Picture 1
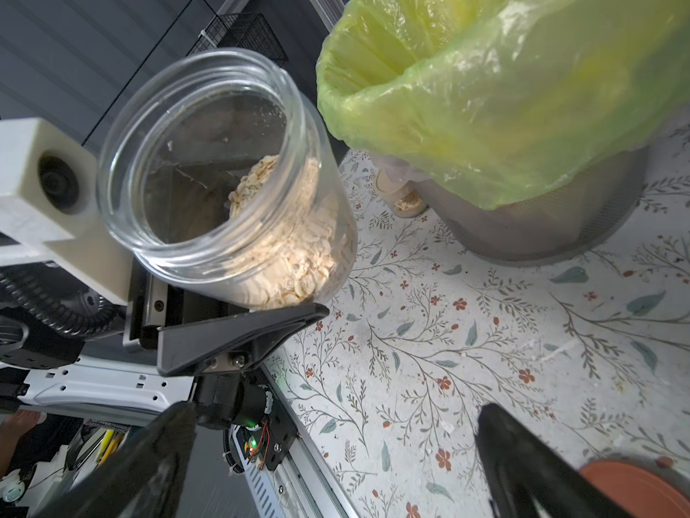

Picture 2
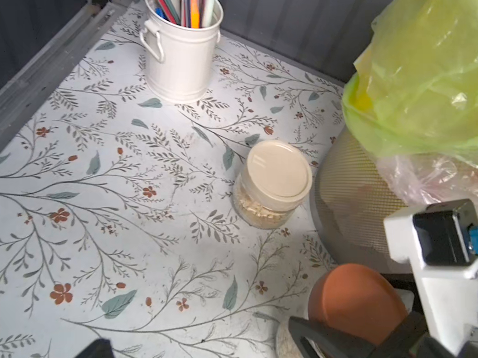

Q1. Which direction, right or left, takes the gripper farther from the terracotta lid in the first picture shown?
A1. left

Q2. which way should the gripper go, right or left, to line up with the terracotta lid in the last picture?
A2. right

